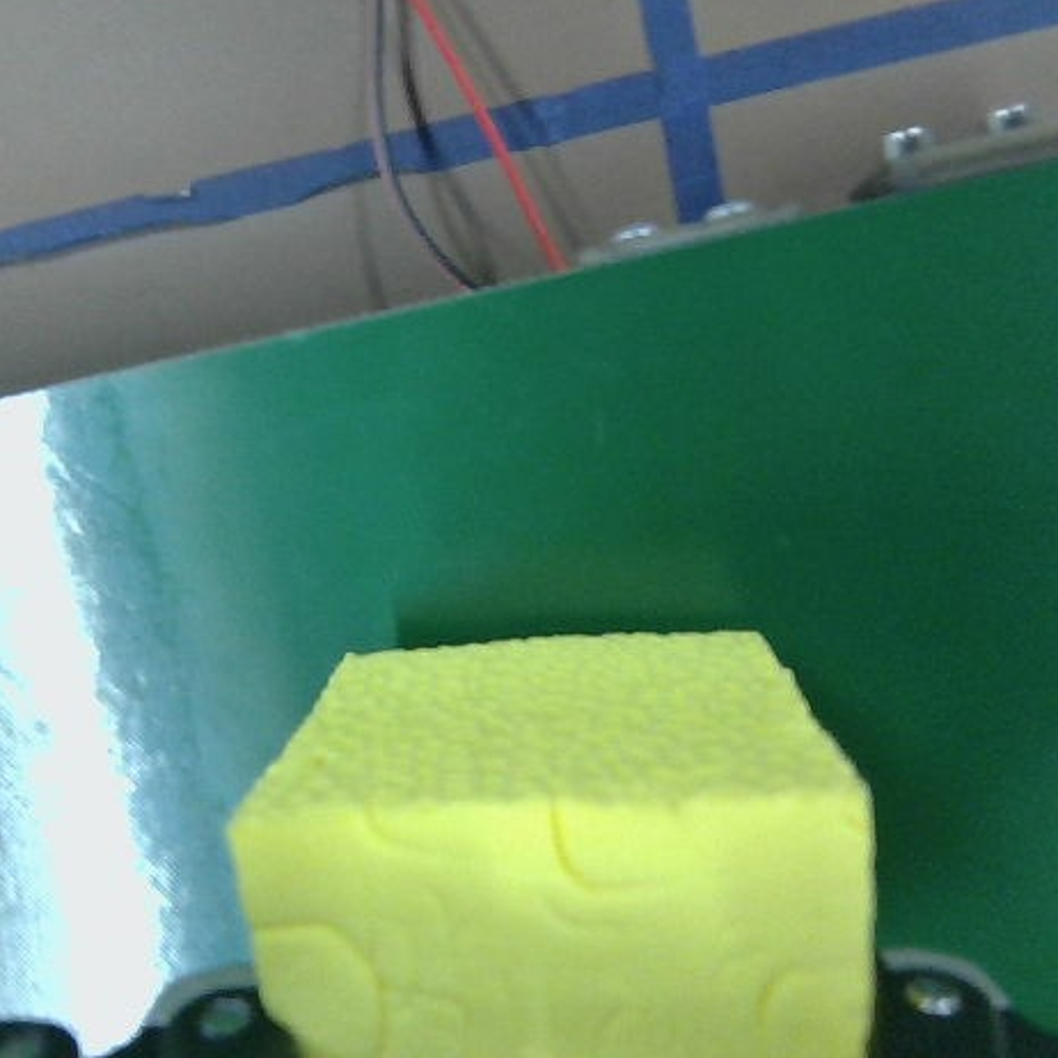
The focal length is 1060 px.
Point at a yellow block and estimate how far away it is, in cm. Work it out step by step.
Position in the image: (543, 846)
Edges: (232, 845), (871, 845)
Size in the image = 871 - 232 = 639 px
True size ≈ 6.3 cm
Distance = focal length · true size / size in the image = 1060 · 6.3 / 639 = 10.5 cm
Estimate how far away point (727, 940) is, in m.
0.105
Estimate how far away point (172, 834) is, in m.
0.174
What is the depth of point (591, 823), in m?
0.105
